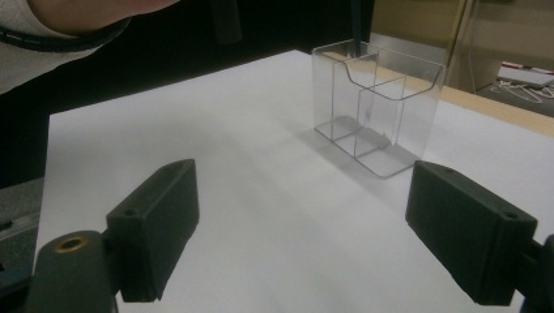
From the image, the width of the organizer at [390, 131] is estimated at 13 cm.
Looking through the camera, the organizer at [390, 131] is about 25 cm away.
